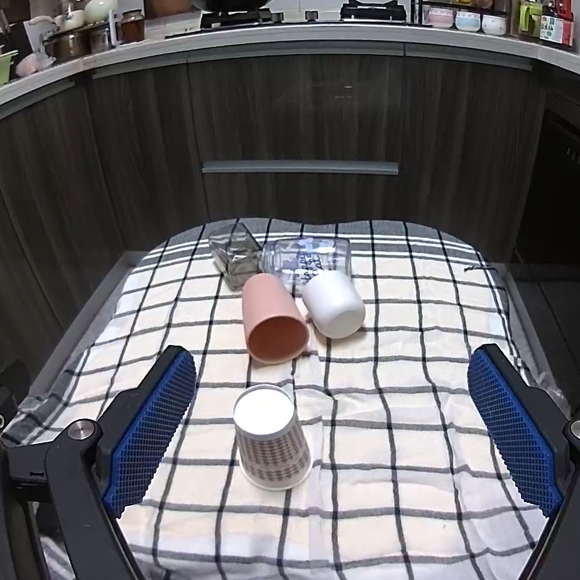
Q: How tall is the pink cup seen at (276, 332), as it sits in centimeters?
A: 7
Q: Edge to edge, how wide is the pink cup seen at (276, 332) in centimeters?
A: 7
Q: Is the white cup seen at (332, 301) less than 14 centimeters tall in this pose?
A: Yes.
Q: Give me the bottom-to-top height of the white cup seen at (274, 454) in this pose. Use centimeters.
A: 9
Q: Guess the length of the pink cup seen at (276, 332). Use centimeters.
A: 11
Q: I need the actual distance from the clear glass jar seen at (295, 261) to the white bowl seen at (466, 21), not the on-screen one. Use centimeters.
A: 105
